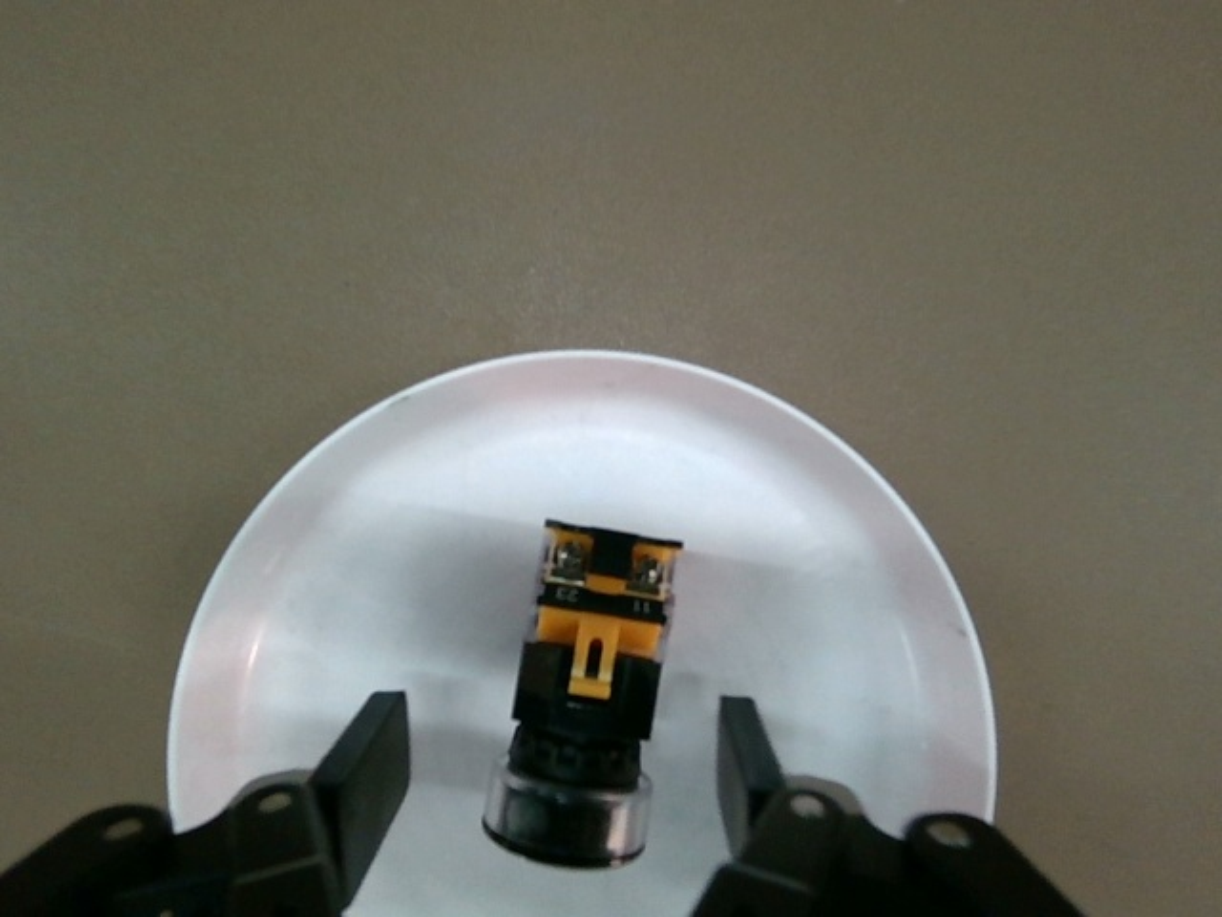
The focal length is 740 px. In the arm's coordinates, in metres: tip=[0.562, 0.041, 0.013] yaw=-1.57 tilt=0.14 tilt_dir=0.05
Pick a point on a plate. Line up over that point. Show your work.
Plate: at (379, 574)
Spot straight below the gripper: (567, 730)
Offset right in the picture ≈ -0.045 m
Offset up in the picture ≈ 0.033 m
Picture right, in the arm's axes = (cos(yaw), sin(yaw)) = (cos(-1.57), sin(-1.57)) = (0.001, -1.000)
Picture up, in the arm's axes = (-sin(yaw), cos(yaw)) = (1.000, 0.001)
Move = offset right × picture right + offset up × picture up = -0.045 × (0.001, -1.000) + 0.033 × (1.000, 0.001) = (0.033, 0.045) m
Goal = tip + move = (0.562, 0.041) + (0.033, 0.045) = (0.595, 0.086) m
Distance to move = √(0.033² + 0.045²) = 0.056 m
Lined up before moving (within 0.02 m)? 0.056 ≥ 0.02, so no
